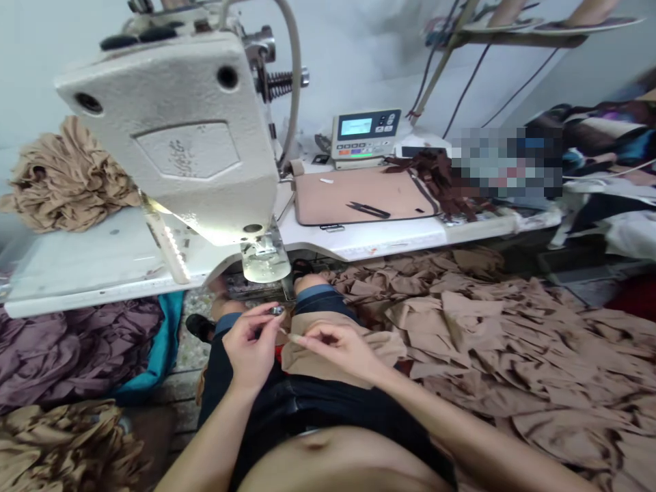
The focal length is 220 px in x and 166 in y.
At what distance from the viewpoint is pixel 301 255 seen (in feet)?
4.039

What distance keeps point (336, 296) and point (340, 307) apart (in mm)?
38

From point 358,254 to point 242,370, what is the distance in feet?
1.120

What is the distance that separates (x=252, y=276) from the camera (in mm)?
278

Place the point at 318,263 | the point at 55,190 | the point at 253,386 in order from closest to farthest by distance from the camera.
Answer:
the point at 253,386 → the point at 55,190 → the point at 318,263

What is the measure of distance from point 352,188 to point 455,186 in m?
0.240

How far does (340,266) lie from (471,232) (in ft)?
2.790

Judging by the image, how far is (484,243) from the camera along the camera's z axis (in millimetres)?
1390

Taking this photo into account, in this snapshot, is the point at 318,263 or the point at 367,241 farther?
the point at 318,263

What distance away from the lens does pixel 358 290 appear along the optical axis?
3.239 ft

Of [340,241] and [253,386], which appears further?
[340,241]

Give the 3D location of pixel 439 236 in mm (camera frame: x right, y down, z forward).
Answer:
(224, -28, 523)

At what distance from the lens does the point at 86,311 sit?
722 mm

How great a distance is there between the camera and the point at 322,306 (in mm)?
547

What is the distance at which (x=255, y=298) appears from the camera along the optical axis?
3.629ft

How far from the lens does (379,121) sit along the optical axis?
22.39 inches

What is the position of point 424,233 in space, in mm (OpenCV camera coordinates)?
(195, -36, 516)

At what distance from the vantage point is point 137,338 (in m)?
0.891

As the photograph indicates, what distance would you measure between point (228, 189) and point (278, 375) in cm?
54.0

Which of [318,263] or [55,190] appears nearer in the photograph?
[55,190]

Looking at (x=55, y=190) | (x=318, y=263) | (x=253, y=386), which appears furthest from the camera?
(x=318, y=263)

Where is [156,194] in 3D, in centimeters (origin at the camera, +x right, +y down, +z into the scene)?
(-10.9, -4.5, 11.7)

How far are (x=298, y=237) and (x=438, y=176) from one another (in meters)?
0.386
